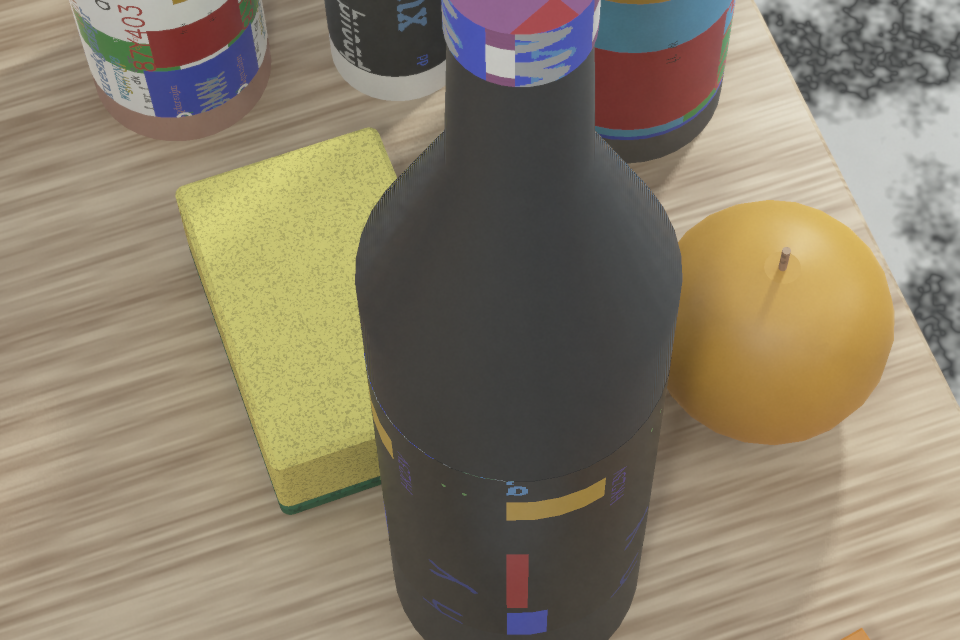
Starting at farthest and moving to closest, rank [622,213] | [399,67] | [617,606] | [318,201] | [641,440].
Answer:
[399,67] > [318,201] > [617,606] > [641,440] > [622,213]

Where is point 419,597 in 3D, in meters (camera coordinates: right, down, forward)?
(-0.017, 0.080, 0.618)

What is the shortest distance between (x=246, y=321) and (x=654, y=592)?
150mm

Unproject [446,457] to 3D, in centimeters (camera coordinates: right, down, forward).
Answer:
(-0.8, 3.3, 50.9)

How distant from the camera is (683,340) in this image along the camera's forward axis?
637 millimetres

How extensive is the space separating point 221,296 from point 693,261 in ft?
0.478

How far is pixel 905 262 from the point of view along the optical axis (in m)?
1.487

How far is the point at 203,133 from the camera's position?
732 mm

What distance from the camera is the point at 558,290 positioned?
45.8 centimetres

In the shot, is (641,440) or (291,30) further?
(291,30)

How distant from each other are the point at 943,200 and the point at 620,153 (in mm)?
836

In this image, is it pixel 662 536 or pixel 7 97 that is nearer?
pixel 662 536

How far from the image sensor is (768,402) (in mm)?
631

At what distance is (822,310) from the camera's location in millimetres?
626

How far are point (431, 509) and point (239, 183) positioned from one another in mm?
176

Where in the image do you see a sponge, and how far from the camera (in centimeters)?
[295,306], 66.1 centimeters

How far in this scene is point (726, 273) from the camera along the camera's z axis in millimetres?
631

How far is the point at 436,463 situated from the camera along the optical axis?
516 mm
